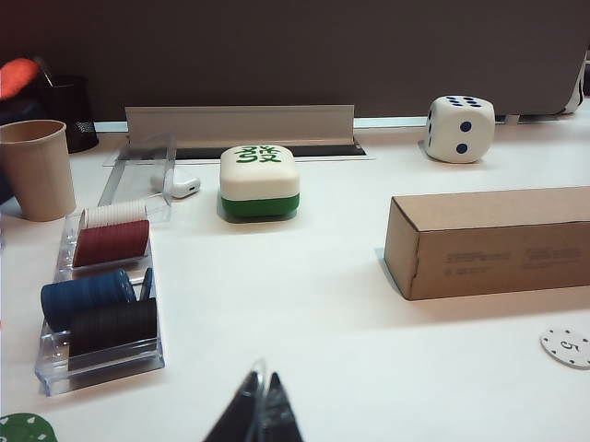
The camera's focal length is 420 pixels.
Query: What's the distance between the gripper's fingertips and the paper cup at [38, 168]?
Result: 43 cm
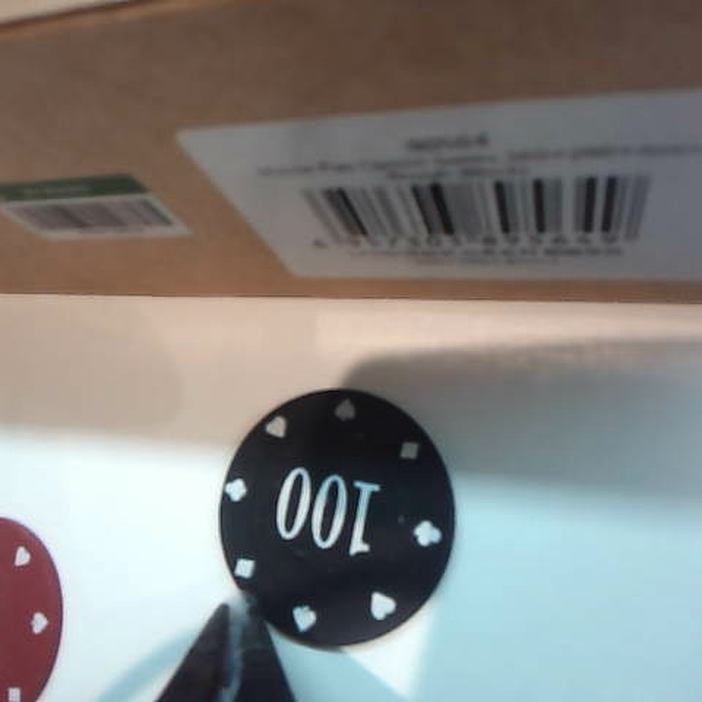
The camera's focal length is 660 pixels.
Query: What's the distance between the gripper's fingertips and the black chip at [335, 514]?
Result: 2 cm
